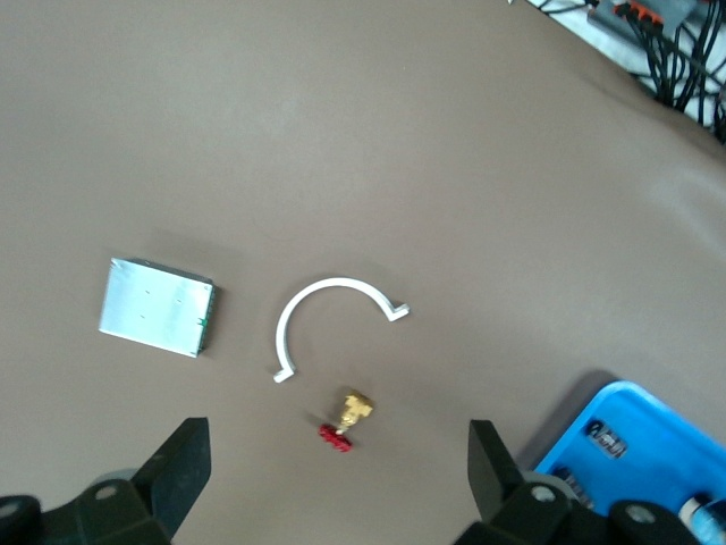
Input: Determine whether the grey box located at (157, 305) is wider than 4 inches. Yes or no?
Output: yes
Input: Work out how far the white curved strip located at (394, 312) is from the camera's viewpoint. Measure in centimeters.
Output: 57.2 centimeters
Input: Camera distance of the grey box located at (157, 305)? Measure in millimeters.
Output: 560 millimeters
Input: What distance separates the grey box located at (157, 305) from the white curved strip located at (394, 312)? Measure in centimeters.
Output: 30.4 centimeters
